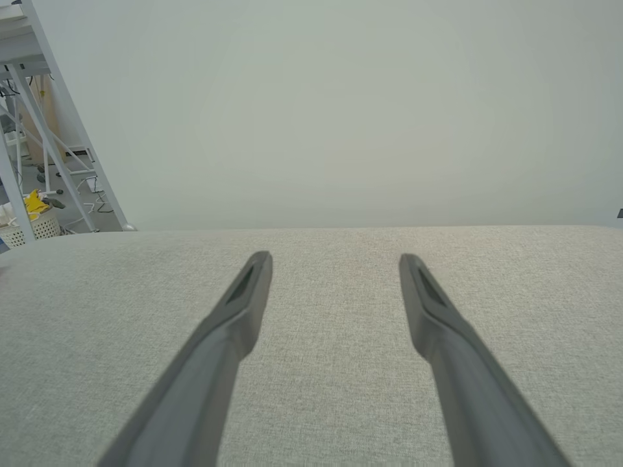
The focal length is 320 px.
Out of the point at (479,259) and the point at (472,145), the one further from the camera is the point at (472,145).
The nearer to the camera, of the point at (591,420) and the point at (295,238), is the point at (591,420).
Seen from the camera, the point at (392,79) lies at a depth of 54.8 centimeters.
From the point at (472,145) to the point at (231,183) it is 51.2 centimeters.
The point at (239,134) and the point at (479,259) are 51.9 centimeters apart.
In this image, the depth of the point at (231,183) is roughly 73.9 centimeters.
